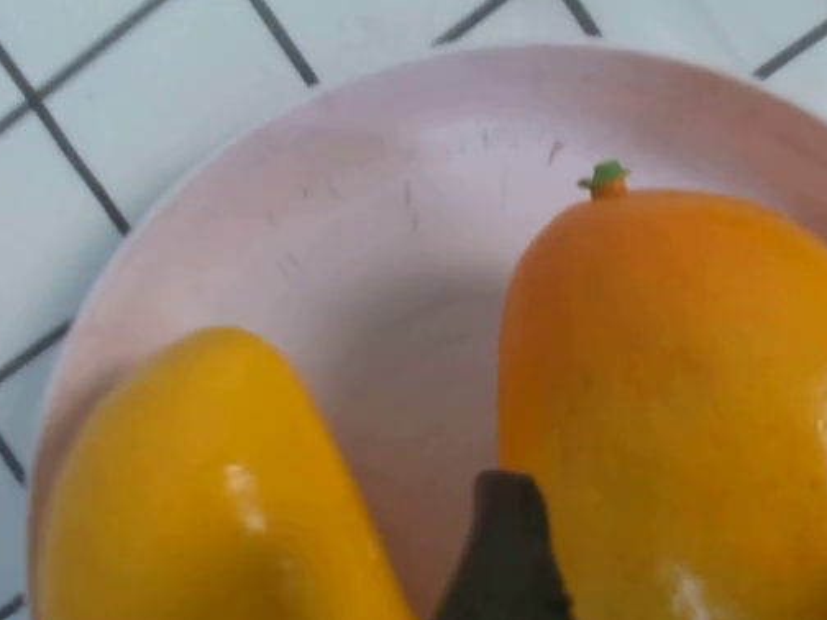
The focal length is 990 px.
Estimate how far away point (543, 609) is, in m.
0.080
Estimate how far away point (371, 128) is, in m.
0.183
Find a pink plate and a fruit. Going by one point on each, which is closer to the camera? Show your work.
Pink plate: pixel (360, 230), depth ≈ 19.3 cm
Fruit: pixel (217, 583), depth ≈ 14.9 cm
Compare the depths: 14.9 < 19.3
Closer: fruit
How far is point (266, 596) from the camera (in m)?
0.149
